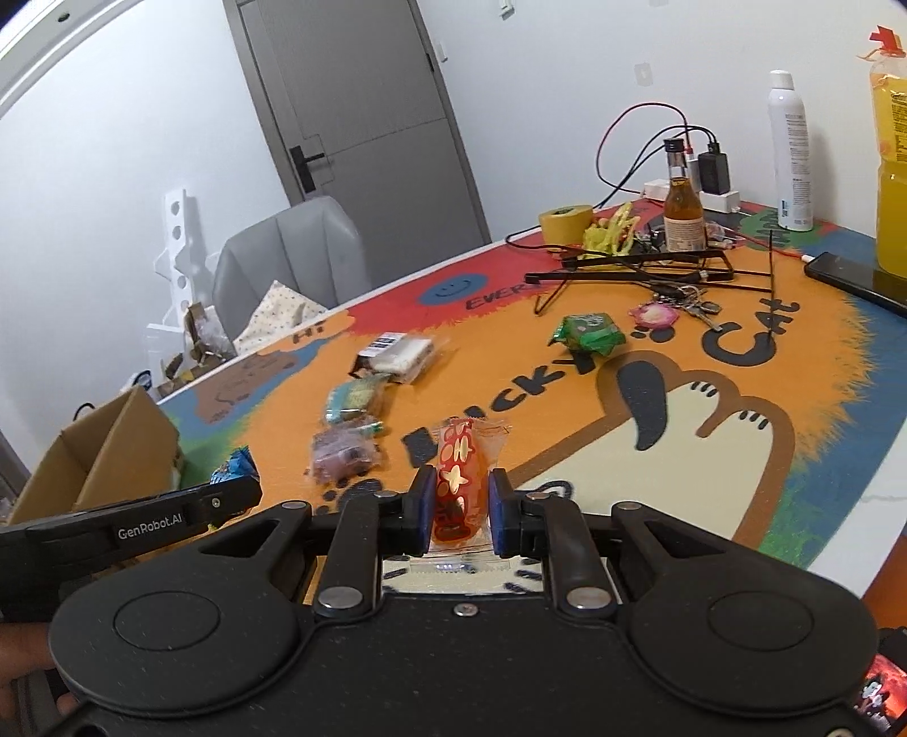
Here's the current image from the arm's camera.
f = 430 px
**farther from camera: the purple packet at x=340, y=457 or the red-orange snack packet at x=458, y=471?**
purple packet

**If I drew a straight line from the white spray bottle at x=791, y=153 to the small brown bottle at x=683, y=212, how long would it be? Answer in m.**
0.224

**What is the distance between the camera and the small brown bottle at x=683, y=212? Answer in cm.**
41.7

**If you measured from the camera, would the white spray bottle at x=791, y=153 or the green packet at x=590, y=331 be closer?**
green packet

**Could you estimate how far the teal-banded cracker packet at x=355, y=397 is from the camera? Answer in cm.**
35.4

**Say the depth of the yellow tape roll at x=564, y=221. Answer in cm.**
53.9

